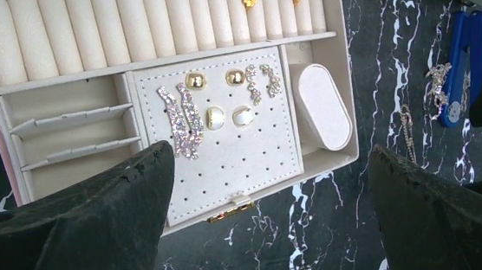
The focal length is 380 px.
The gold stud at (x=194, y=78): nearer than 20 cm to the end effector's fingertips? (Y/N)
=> Y
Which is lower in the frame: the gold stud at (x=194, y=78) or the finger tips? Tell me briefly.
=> In the frame, the finger tips appear lower than the gold stud at (x=194, y=78).
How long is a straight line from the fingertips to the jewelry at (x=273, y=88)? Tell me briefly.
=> Right now, the jewelry at (x=273, y=88) is 11.9 cm from the gripper tips.
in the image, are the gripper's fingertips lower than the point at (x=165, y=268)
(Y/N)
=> N.
